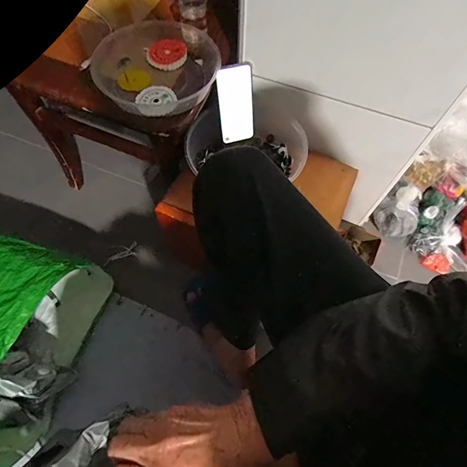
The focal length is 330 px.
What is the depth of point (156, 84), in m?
0.609
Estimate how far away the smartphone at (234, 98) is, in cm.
69.9
